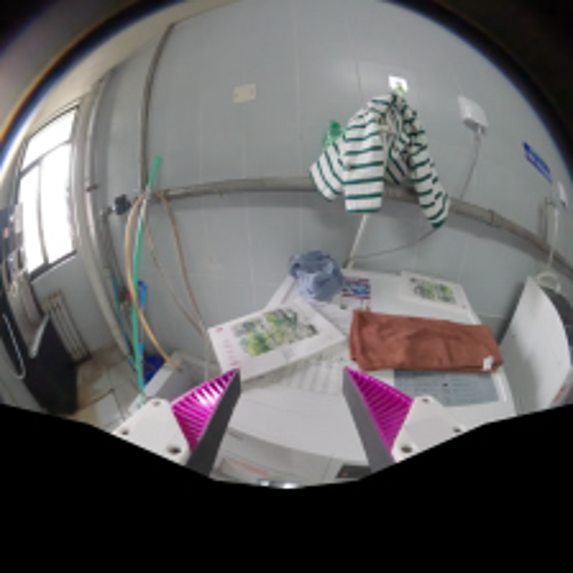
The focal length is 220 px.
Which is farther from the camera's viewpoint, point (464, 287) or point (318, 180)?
point (464, 287)

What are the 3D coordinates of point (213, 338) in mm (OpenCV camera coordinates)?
(-151, 109, 435)

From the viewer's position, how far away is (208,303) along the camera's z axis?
3.477 feet

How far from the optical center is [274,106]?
579 mm

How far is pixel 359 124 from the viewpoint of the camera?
397 millimetres

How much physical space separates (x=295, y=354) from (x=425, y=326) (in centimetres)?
30.1

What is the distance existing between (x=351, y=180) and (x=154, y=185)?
35.66 inches

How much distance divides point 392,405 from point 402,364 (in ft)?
0.976

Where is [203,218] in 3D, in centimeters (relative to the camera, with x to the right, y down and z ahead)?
(-34.6, -27.8, 85.6)

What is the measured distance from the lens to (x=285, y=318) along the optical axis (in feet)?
1.590

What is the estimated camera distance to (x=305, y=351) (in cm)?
39.7

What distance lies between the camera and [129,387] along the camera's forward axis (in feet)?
4.419

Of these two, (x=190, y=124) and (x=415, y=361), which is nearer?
(x=415, y=361)

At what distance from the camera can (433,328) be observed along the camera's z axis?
41.5 centimetres

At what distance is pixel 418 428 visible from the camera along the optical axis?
6.5 centimetres

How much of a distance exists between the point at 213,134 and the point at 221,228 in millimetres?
394

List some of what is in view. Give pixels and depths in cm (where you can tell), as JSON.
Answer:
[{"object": "grey table", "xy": [287, 410], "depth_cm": 29.7}, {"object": "rust-brown towel", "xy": [410, 341], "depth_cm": 38.8}, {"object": "window", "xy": [47, 200]}, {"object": "green-and-white striped garment", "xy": [382, 154], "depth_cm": 39.0}]

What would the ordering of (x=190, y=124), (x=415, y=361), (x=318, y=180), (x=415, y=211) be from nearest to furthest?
(x=415, y=361)
(x=318, y=180)
(x=415, y=211)
(x=190, y=124)
